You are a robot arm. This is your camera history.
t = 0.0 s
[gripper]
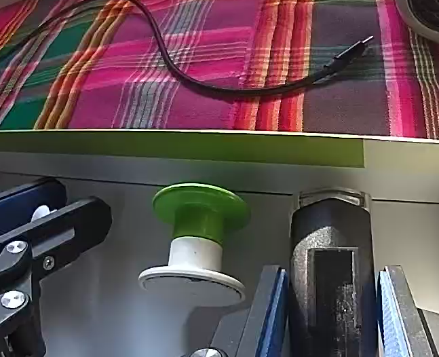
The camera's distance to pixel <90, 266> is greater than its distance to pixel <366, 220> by 46mm.
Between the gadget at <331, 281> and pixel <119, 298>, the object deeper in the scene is pixel <119, 298>.
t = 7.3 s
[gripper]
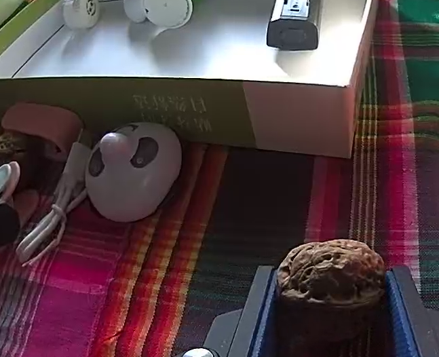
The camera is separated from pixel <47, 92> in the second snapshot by 188mm.
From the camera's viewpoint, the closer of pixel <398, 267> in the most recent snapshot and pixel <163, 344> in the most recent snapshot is pixel <398, 267> in the most recent snapshot.
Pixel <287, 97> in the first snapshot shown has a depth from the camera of 183mm.
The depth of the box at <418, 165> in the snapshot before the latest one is 119mm.
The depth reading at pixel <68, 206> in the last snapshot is 172mm.
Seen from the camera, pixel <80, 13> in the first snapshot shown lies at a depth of 301mm.
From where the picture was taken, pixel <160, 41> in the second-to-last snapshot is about 232mm away.
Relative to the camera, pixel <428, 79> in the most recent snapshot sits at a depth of 173mm.
